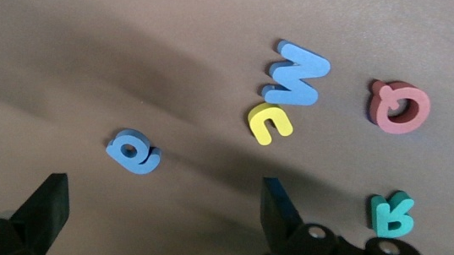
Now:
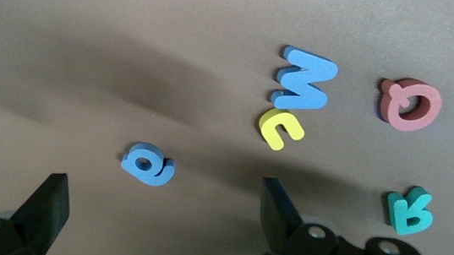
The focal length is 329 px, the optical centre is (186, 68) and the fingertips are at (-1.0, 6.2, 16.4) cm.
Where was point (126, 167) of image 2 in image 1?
[111, 153]
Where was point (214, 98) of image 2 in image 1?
[205, 88]
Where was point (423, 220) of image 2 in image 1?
[405, 225]
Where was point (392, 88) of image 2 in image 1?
[383, 89]
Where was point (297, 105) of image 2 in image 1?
[287, 101]
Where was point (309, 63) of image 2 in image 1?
[302, 59]
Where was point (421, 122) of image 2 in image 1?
[409, 126]
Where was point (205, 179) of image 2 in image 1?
[191, 170]
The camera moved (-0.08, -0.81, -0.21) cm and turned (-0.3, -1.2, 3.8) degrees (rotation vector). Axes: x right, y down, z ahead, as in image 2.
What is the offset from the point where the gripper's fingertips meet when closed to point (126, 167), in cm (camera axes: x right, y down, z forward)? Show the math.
Same point in image 1: (111, 153)
Lens distortion: small
Corrected for the turn = (111, 153) rotated by (0.3, 1.2, -3.8) degrees = (124, 155)
Parallax in y = 155 - 167 = -12 px
Pixels from centre = 155 - 68 = 87 px
Depth = (focal length · move down - pixels from centre · move ahead) / parallax = (329 · (-0.81) - 87 · (-0.21)) / (-12) = (-266.49 - (-18.27)) / (-12) = -248.22 / (-12) = 20.7 cm
Right of the camera = (x - centre x) · depth / focal length = (126 - 186) · 20.7 / 329 = -3.8 cm
Down from the camera = (y - centre y) · depth / focal length = (167 - 68) · 20.7 / 329 = 6.2 cm
Offset = (right, down, depth) - fingertips = (-3.8, 6.2, 20.7) - (-1.0, 6.2, 16.4) = (-2.8, 0.0, 4.3) cm
Between the fingers? no
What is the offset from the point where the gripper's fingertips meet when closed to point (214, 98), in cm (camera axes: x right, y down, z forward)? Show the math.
Same point in image 1: (205, 88)
Lens distortion: small
Corrected for the turn = (205, 88) rotated by (0.3, 1.2, -3.8) degrees = (213, 85)
Parallax in y = 85 - 98 = -13 px
Pixels from centre = 85 - 68 = 17 px
Depth = (focal length · move down - pixels from centre · move ahead) / parallax = (329 · (-0.81) - 17 · (-0.21)) / (-13) = (-266.49 - (-3.57)) / (-13) = -262.92 / (-13) = 20.2 cm
Right of the camera = (x - centre x) · depth / focal length = (214 - 186) · 20.2 / 329 = 1.7 cm
Down from the camera = (y - centre y) · depth / focal length = (98 - 68) · 20.2 / 329 = 1.8 cm
Offset = (right, down, depth) - fingertips = (1.7, 1.8, 20.2) - (-1.0, 6.2, 16.4) = (2.7, -4.4, 3.8) cm
Between the fingers? no
